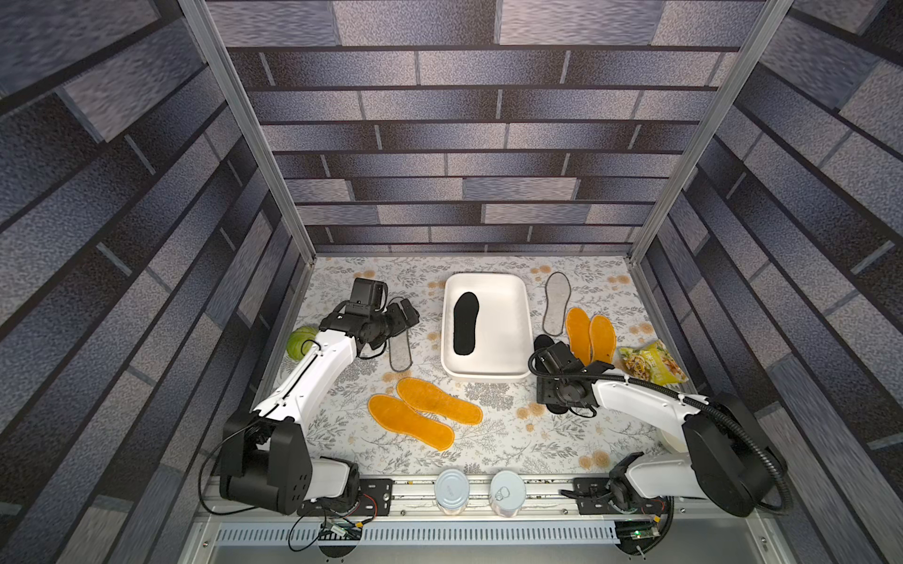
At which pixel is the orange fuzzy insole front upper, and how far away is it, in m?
(419, 395), 0.901 m
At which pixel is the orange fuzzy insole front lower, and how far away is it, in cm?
(390, 413), 87.2 cm
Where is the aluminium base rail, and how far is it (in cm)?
(592, 515), 73.3 cm
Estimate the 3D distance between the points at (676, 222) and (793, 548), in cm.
81.8
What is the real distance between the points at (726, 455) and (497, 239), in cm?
91.3
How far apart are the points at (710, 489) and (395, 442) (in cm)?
62.8
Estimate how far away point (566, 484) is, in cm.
78.2
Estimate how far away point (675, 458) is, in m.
0.56
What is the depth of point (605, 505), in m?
0.74
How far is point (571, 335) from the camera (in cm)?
101.5
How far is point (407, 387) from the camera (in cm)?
91.8
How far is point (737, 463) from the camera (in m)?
0.43
